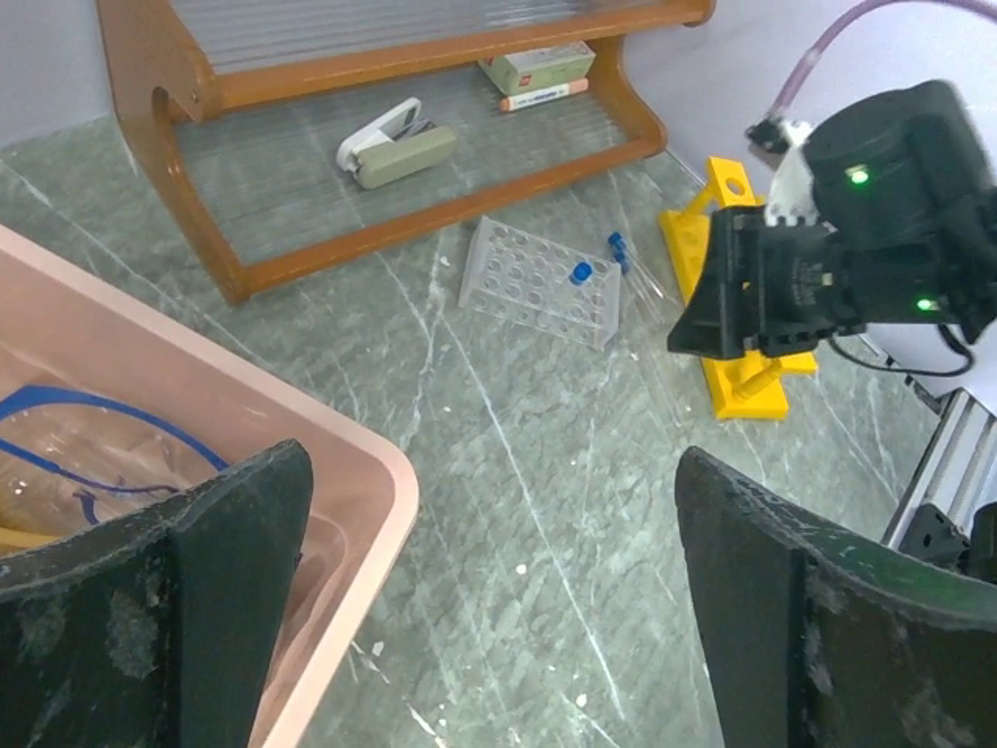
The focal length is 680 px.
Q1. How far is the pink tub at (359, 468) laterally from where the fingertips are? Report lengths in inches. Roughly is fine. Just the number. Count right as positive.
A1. -3

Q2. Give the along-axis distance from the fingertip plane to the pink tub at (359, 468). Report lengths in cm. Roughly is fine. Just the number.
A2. 10

